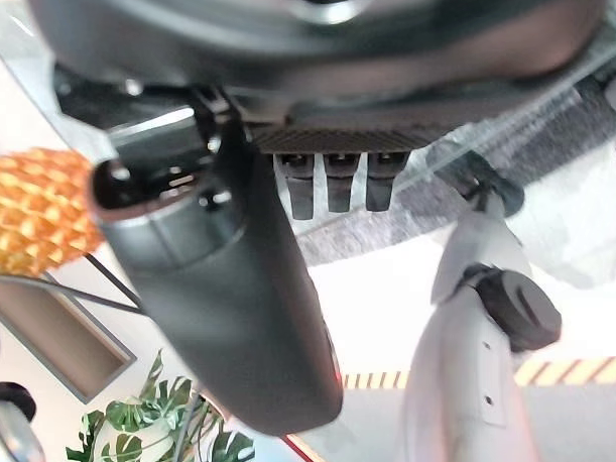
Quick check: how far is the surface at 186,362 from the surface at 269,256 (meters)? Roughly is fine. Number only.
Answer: 0.03
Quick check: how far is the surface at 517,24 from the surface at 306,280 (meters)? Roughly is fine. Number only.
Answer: 0.07
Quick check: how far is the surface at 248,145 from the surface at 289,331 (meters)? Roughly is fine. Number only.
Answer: 0.05
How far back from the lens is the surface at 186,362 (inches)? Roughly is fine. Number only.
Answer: 3
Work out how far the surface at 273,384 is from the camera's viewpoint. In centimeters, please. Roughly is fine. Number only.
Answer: 8
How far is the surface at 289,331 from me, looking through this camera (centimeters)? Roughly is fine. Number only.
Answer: 8
